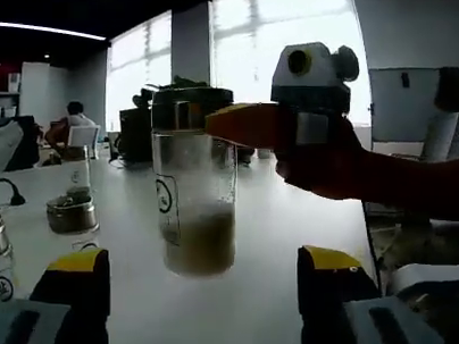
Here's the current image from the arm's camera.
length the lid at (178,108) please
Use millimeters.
39 millimeters.
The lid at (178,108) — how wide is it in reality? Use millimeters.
22 millimeters.
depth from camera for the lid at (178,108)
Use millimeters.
126 millimeters.
